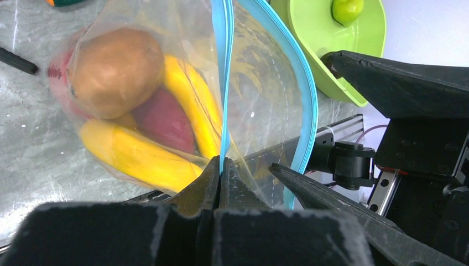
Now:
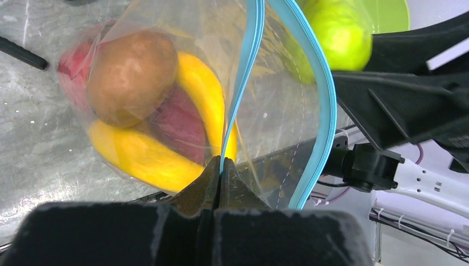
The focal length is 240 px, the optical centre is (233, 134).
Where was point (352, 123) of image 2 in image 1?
[337, 120]
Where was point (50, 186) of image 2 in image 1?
[42, 189]
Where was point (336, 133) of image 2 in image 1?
[322, 130]
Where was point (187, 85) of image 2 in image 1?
[176, 85]
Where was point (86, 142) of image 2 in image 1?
[77, 144]
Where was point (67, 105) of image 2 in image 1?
[58, 109]
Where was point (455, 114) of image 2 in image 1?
moved
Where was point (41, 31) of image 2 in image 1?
[30, 37]
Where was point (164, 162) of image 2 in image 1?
[156, 159]
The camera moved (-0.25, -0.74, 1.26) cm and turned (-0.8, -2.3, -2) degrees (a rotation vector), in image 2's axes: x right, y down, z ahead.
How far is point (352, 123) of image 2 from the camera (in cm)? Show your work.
In image 1: (337, 120)
Lens distortion: small
With the camera's turn undone = (337, 120) rotated by (0.8, 2.3, 2) degrees = (349, 120)
Disparity in x = 349 - 352 = -3 px, too small to triangulate
Depth: about 61.8 cm
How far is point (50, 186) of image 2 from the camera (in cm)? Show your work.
In image 1: (42, 189)
Lens distortion: small
With the camera's turn undone = (42, 189) rotated by (0.8, 2.3, 2) degrees = (56, 178)
Disparity in y = 178 - 186 = -8 px, too small to triangulate
Depth: about 25.5 cm
